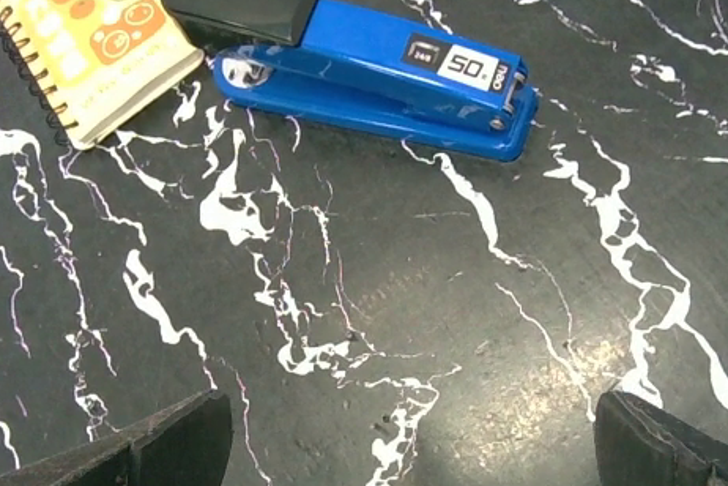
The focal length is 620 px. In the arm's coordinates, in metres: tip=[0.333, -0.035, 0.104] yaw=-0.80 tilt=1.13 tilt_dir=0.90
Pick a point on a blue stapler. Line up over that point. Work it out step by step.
Blue stapler: at (303, 54)
Spot straight below the gripper: (479, 430)
Offset right in the image: about -0.057 m
Offset up in the image: about 0.139 m
Image right, in the arm's axes = (cos(yaw), sin(yaw)) = (cos(-0.80), sin(-0.80)) = (0.697, -0.717)
Image up, in the arm's axes = (-sin(yaw), cos(yaw)) = (0.717, 0.697)
Move = offset right * image right + offset up * image up = -0.057 * (0.697, -0.717) + 0.139 * (0.717, 0.697) = (0.060, 0.138) m
Goal = tip + move = (0.333, -0.035) + (0.060, 0.138) = (0.393, 0.103) m
Length of the move = sqrt(0.060^2 + 0.138^2) = 0.150 m
Lined up already (within 0.02 m)? 0.150 >= 0.02, so no
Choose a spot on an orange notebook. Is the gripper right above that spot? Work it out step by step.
Orange notebook: at (89, 33)
Spot straight below the gripper: (479, 430)
Offset right in the image: about -0.190 m
Offset up in the image: about 0.197 m
Image right, in the arm's axes = (cos(yaw), sin(yaw)) = (cos(-0.80), sin(-0.80)) = (0.697, -0.717)
Image up, in the arm's axes = (-sin(yaw), cos(yaw)) = (0.717, 0.697)
Move = offset right * image right + offset up * image up = -0.190 * (0.697, -0.717) + 0.197 * (0.717, 0.697) = (0.009, 0.274) m
Goal = tip + move = (0.333, -0.035) + (0.009, 0.274) = (0.342, 0.239) m
Length of the move = sqrt(0.009^2 + 0.274^2) = 0.274 m
Lined up (within 0.02 m)? 0.274 >= 0.02, so no
